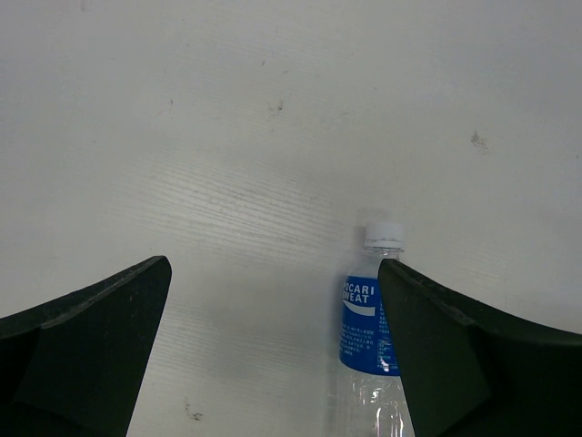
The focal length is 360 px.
distance camera to the blue-label bottle seen at (368, 336) ... 26 centimeters
point (300, 247) camera range ... 31 centimeters
distance from camera to point (260, 208) ... 31 centimeters
distance between point (365, 167) and the blue-label bottle seen at (368, 336) ... 15 centimeters
